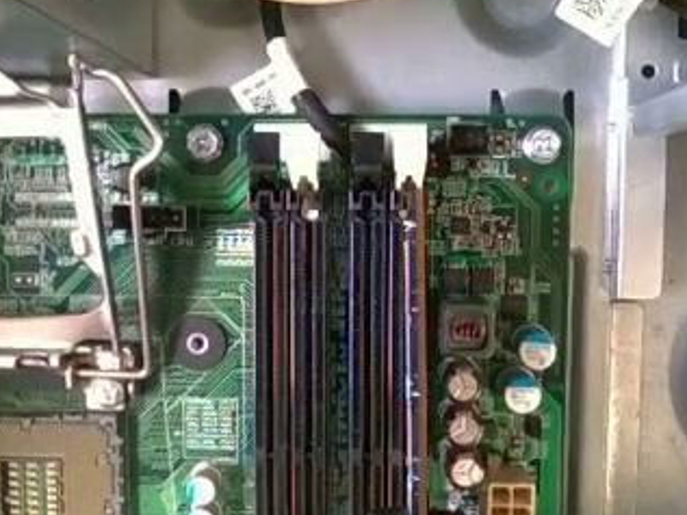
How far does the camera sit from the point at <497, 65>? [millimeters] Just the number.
193

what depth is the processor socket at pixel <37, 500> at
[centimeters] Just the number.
19.1

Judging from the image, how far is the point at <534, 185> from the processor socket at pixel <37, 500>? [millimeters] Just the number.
130

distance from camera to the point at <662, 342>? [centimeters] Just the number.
19.8

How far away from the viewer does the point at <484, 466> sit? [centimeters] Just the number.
17.7

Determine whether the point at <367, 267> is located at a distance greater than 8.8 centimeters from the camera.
Yes.

